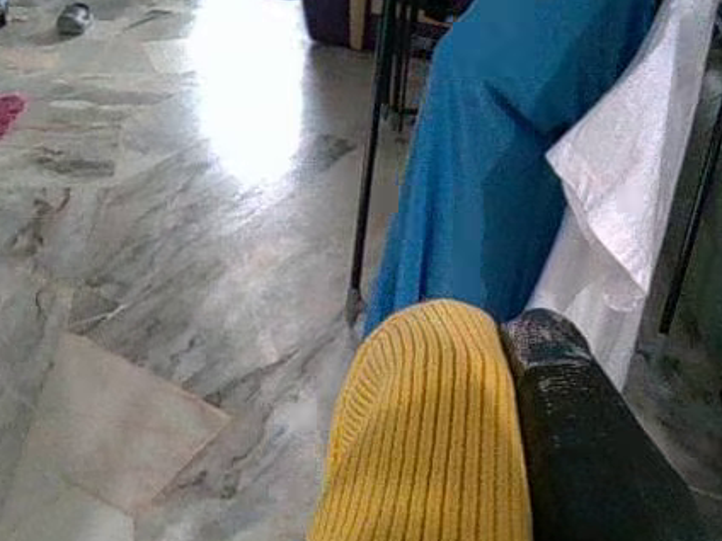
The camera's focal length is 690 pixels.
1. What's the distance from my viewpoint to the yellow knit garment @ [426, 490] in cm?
It's about 6.2 cm away.
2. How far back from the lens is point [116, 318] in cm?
Around 115.7 cm.
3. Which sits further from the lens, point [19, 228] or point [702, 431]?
Point [19, 228] is further.
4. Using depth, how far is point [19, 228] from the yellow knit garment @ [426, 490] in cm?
roughly 141.2 cm
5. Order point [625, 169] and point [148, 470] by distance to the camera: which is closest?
Point [625, 169] is closest.
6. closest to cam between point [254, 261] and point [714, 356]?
point [714, 356]
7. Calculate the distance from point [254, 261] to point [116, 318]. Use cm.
About 26.4 cm.
